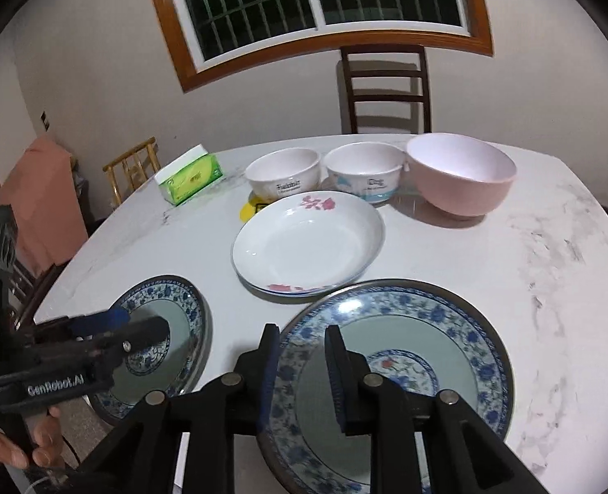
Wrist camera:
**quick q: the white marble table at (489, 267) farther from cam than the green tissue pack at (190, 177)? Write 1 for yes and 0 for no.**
0

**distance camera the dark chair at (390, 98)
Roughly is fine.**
Approx. 85 centimeters

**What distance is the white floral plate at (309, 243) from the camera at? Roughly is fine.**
Approx. 30 centimeters

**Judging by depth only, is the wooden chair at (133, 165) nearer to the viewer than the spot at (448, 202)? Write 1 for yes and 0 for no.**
0

